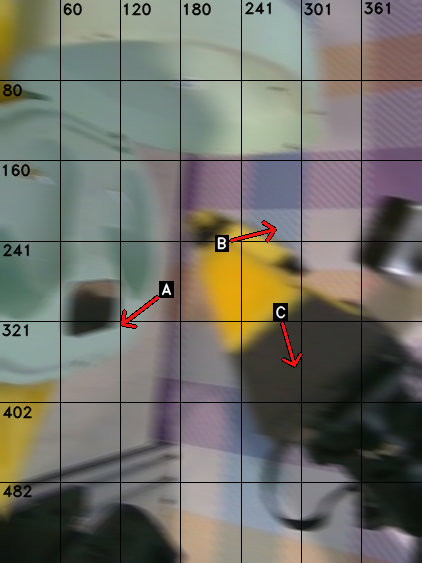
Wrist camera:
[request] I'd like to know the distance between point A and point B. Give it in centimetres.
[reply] 66
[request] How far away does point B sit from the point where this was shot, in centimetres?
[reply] 73
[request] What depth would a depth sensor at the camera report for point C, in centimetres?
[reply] 18
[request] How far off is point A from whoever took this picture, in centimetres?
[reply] 9
